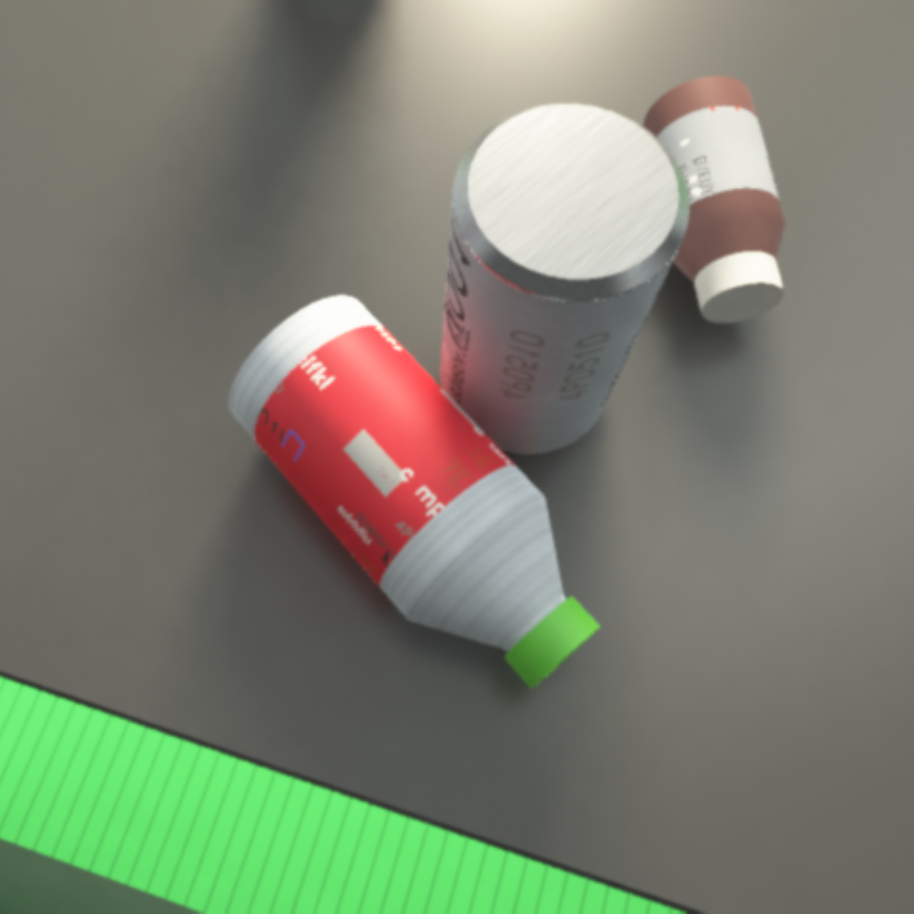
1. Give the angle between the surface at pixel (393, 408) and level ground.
roughly 11 deg
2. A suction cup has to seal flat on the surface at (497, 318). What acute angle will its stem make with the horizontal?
roughly 0 deg
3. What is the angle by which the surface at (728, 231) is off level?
roughly 33 deg
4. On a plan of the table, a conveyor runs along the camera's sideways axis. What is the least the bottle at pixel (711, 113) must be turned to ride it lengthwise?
roughly 84 deg
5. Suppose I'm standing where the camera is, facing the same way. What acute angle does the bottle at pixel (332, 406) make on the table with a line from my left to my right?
roughly 49 deg
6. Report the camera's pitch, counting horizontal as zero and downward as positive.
roughly 69 deg
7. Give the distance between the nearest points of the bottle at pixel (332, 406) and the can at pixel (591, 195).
roughly 0.006m
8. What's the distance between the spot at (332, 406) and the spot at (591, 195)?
roughly 0.103m
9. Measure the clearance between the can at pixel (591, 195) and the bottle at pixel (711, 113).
roughly 0.037m
